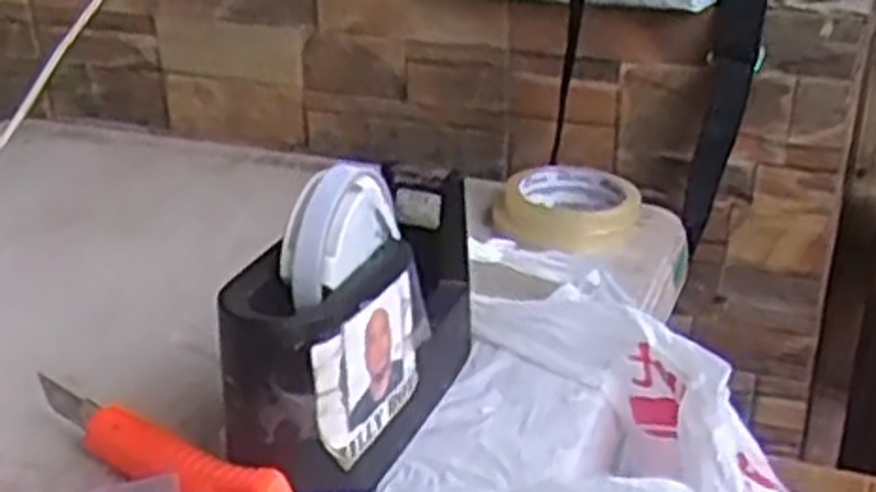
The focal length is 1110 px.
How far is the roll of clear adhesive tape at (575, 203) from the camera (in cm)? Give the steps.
Opposite edges: (493, 199), (640, 216)
True size ~ 9.9 cm
Apparent size = sqrt((640 - 493)**2 + (216 - 199)**2) = 148 px
Distance = focal length * true size / apparent size = 1110 * 9.9 / 148 = 74.2 cm
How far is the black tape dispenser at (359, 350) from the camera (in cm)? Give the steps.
Opposite edges: (383, 166), (383, 478)
True size ~ 14.5 cm
Apparent size = 478 - 166 = 312 px
Distance = focal length * true size / apparent size = 1110 * 14.5 / 312 = 51.6 cm
